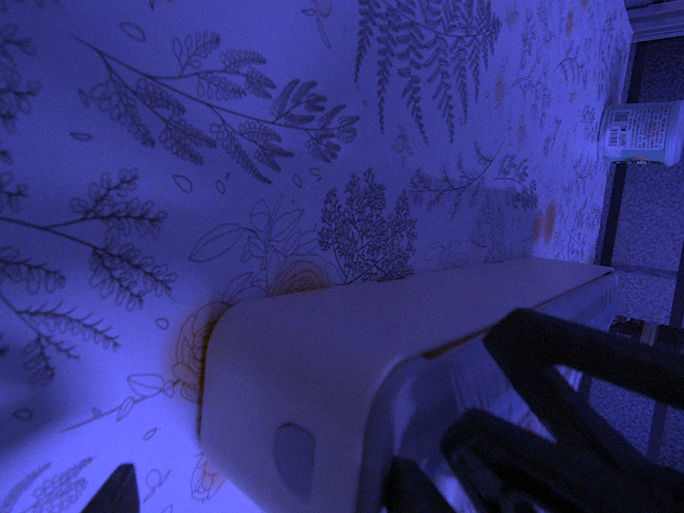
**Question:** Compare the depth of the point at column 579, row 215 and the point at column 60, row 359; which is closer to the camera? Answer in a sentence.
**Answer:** It looks like the point at column 60, row 359 is nearer.

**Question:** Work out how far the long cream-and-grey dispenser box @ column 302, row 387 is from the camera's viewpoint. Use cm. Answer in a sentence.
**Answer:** Its depth is about 10.2 cm.

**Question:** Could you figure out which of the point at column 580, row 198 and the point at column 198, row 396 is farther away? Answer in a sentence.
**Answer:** The farther one is the point at column 580, row 198.

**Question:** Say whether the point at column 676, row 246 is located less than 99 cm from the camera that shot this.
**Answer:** yes

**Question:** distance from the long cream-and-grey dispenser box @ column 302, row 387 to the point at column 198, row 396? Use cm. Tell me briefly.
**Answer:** roughly 4.4 cm

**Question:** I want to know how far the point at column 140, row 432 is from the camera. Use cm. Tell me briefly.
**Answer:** Roughly 11.2 cm.

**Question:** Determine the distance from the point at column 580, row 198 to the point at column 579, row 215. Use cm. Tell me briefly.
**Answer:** roughly 1.9 cm

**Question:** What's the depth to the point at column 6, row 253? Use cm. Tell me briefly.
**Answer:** About 7.8 cm.

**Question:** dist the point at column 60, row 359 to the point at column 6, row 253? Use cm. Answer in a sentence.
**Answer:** They're about 2.7 cm apart.

